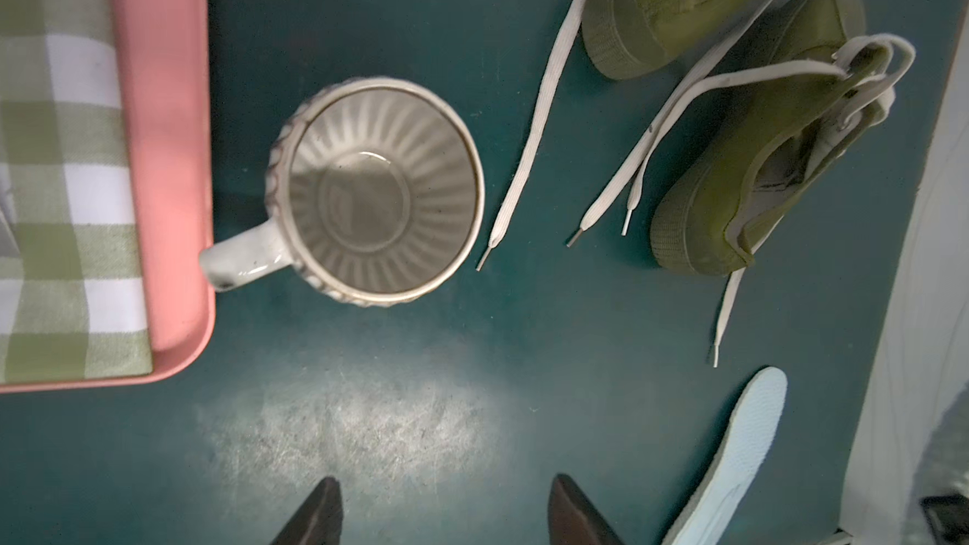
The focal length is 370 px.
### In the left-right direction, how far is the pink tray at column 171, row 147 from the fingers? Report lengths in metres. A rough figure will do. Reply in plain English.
0.13 m left to line up with the pink tray at column 171, row 147.

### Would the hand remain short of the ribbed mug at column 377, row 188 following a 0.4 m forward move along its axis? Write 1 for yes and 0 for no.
0

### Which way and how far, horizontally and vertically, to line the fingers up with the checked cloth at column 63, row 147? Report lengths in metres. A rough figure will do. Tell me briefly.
It needs 0.16 m left and 0.07 m up.

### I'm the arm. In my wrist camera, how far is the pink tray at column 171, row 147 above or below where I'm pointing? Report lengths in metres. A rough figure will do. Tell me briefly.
0.07 m up.

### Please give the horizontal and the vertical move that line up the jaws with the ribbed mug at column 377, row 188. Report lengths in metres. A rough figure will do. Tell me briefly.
The offset is 0.04 m left and 0.04 m up.

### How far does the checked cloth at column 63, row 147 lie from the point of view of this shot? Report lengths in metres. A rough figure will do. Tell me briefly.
Looks like 0.16 m.

